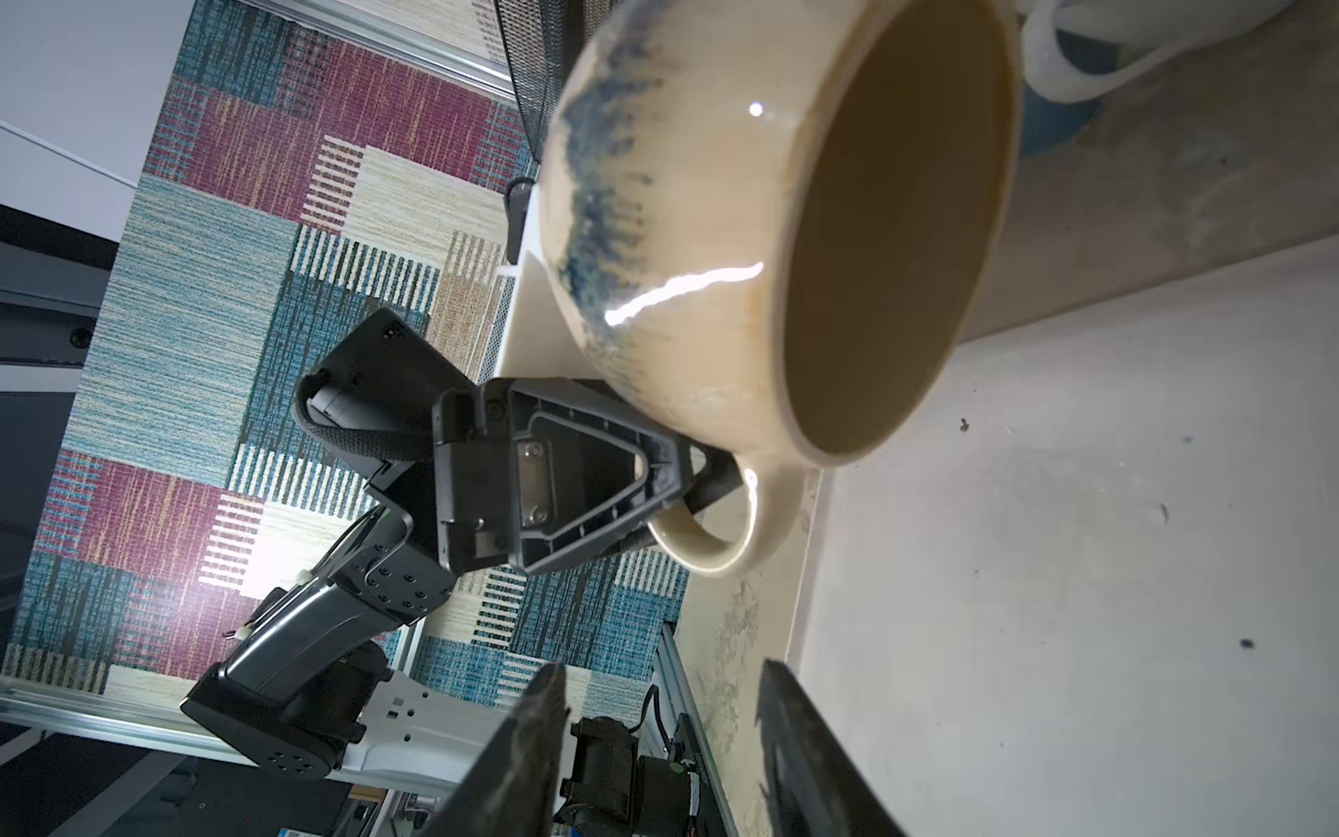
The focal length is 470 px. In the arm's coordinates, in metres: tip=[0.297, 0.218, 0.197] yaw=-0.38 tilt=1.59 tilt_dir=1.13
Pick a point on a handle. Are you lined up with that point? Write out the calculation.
Handle: at (774, 486)
Going straight down, the gripper lands: right of the image
Offset right in the image ≈ 0.031 m (measured in the arm's xy plane; from this camera angle, the point appears left of the landing spot)
Offset up in the image ≈ 0.030 m
Image right, in the arm's axes = (cos(yaw), sin(yaw)) = (cos(-0.38), sin(-0.38)) = (0.929, -0.371)
Image up, in the arm's axes = (-sin(yaw), cos(yaw)) = (0.371, 0.929)
Move = offset right × image right + offset up × image up = 0.031 × (0.929, -0.371) + 0.030 × (0.371, 0.929) = (0.040, 0.016) m
Goal = tip + move = (0.297, 0.218) + (0.040, 0.016) = (0.337, 0.234) m
Length of the move = √(0.040² + 0.016²) = 0.043 m
Lined up (within 0.02 m)? 0.043 ≥ 0.02, so no
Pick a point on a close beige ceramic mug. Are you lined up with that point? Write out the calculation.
Close beige ceramic mug: at (783, 146)
Going straight down, the gripper lands: right of the image
Offset right in the image ≈ 0.090 m (measured in the arm's xy plane; from this camera angle, the point appears left of the landing spot)
Offset up in the image ≈ 0.004 m
Image right, in the arm's axes = (cos(yaw), sin(yaw)) = (cos(-0.38), sin(-0.38)) = (0.929, -0.371)
Image up, in the arm's axes = (-sin(yaw), cos(yaw)) = (0.371, 0.929)
Move = offset right × image right + offset up × image up = 0.090 × (0.929, -0.371) + 0.004 × (0.371, 0.929) = (0.085, -0.030) m
Goal = tip + move = (0.297, 0.218) + (0.085, -0.030) = (0.382, 0.188) m
Length of the move = √(0.085² + (-0.030)²) = 0.090 m
Lined up (within 0.02 m)? 0.090 ≥ 0.02, so no
